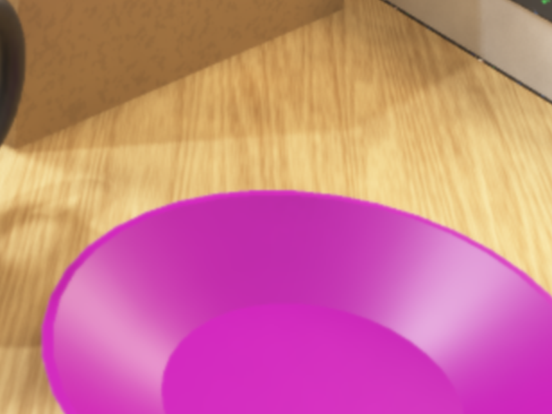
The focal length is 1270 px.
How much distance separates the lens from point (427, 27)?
23.15 inches

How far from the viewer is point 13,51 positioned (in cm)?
39.9

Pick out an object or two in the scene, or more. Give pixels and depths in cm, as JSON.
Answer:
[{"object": "plate", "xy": [323, 373], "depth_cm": 36.8}]

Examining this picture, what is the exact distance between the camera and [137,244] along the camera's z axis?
0.38 m

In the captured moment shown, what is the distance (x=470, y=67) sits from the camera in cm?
55.9

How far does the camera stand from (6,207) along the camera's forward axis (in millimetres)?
426

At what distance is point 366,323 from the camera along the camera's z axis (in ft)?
1.28

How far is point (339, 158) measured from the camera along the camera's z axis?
47.9 cm
